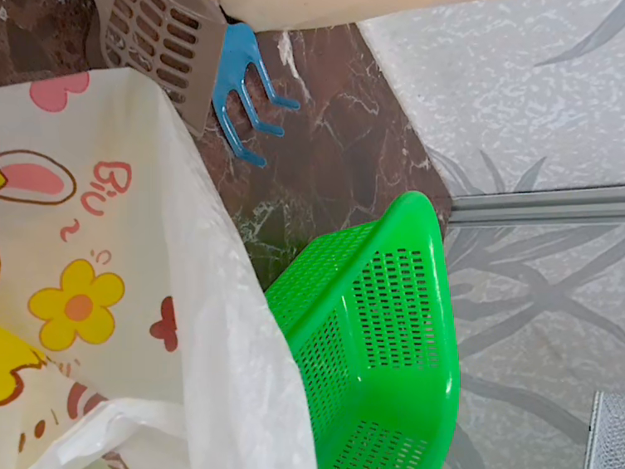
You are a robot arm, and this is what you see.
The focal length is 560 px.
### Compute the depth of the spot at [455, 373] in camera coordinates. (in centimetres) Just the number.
61.9

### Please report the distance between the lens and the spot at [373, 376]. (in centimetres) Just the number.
63.9

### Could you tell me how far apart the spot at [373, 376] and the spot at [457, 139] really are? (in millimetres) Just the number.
348

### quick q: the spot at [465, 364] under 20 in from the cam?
No

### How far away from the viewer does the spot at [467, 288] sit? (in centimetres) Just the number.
91.3

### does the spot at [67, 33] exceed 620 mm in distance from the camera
No

